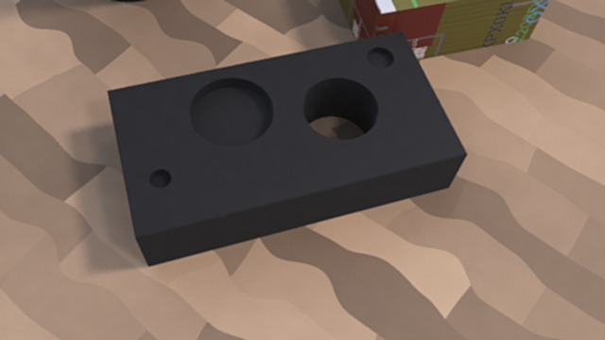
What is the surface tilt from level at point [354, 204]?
90 deg
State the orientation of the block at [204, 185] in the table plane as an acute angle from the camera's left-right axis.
17 deg
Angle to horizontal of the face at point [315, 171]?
0 deg
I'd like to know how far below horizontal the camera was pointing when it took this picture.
59 deg
